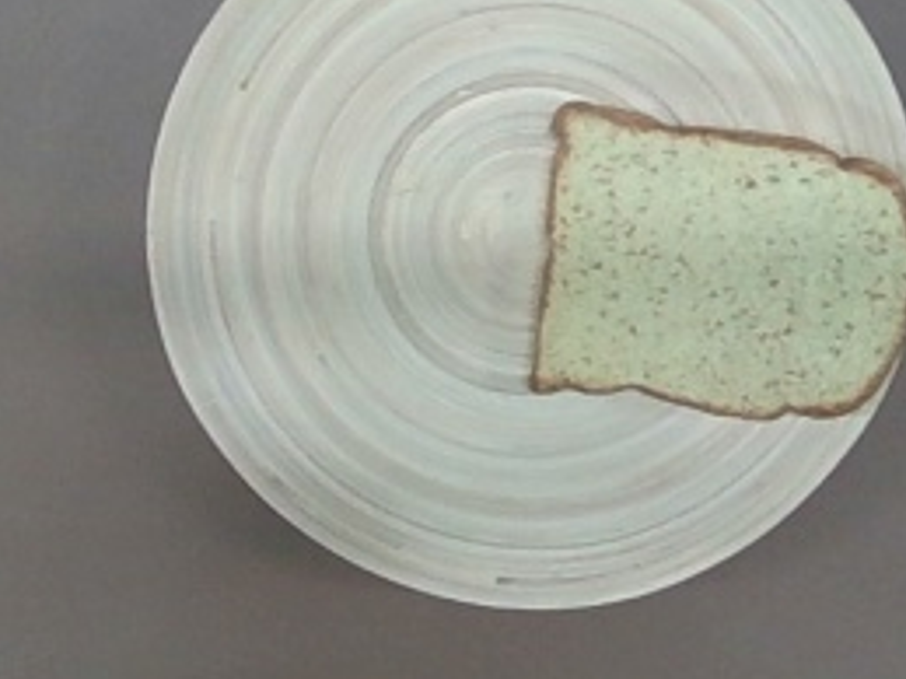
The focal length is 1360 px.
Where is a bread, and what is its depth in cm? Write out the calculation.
Pixel: (729, 267)
Edge pixels: (708, 409), (744, 135)
Size in pixels = √((744 - 708)² + (409 - 135)²) = 276 px
Physical size ≈ 10.7 cm
Depth = focal length × physical size / size in pixels = 1360 × 10.7 / 276 = 52.7 cm
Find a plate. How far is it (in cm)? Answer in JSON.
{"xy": [355, 145], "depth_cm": 53.9}
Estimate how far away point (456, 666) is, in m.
0.614
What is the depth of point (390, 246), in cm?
55.3
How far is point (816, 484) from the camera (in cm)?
54.2
